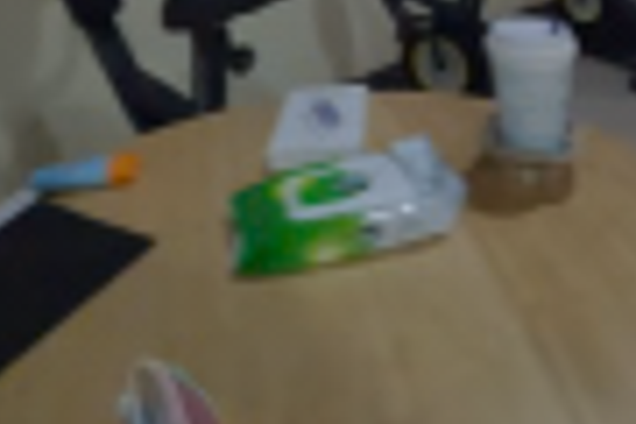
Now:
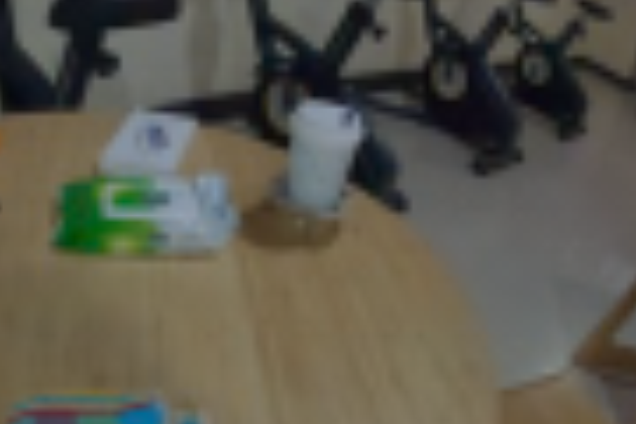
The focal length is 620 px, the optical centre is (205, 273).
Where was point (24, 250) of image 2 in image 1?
[201, 288]
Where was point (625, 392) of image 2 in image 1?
out of view
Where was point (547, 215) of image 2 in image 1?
out of view
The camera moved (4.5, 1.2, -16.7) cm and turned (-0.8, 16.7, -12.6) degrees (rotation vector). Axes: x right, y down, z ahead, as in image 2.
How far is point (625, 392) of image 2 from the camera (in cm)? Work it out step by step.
Match in image 1: out of view, so can't triangulate
Estimated depth ≈ 177.9 cm
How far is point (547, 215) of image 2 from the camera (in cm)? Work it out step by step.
Match in image 1: out of view, so can't triangulate
Estimated depth ≈ 290.1 cm
